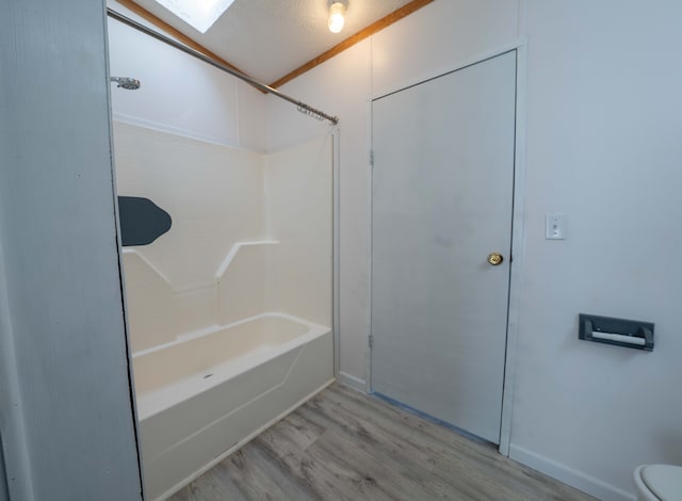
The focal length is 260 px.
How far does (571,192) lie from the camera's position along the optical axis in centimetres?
116

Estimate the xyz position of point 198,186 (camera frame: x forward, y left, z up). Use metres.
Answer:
(2.02, 1.11, 0.50)

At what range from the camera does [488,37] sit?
132 centimetres

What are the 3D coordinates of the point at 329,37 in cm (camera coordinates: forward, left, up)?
(184, 8, 151)

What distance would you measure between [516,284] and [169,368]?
226 cm

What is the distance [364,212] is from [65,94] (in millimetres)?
1571

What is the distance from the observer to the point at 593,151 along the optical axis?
111 centimetres

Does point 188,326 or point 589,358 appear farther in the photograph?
point 188,326

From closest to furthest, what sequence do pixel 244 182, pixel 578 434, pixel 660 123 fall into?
1. pixel 660 123
2. pixel 578 434
3. pixel 244 182

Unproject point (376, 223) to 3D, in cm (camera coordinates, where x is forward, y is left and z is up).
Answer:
(181, -25, 19)

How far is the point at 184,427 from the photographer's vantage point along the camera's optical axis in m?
1.24

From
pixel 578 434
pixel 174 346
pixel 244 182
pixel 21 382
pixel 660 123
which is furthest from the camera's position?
pixel 244 182

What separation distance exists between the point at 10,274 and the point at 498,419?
190 cm

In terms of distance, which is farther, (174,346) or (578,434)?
(174,346)

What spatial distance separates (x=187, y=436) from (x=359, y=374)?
3.73 feet

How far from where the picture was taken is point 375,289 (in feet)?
6.05

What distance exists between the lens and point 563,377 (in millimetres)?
1221

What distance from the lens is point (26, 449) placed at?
0.38 metres

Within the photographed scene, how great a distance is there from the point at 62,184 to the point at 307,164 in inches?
72.3

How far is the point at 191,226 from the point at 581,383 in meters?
2.53

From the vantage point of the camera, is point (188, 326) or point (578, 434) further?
point (188, 326)

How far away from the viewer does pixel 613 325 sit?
1.10 metres

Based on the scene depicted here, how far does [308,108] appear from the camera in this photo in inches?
69.9
